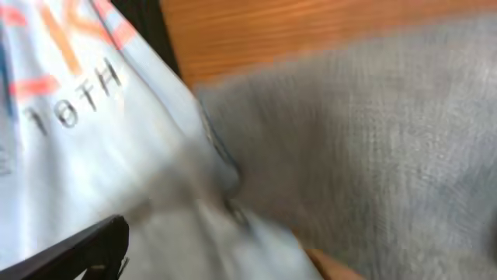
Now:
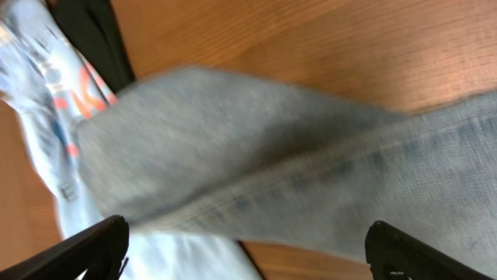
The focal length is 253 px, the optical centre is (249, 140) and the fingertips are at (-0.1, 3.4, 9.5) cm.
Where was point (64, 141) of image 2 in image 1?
[9, 77]
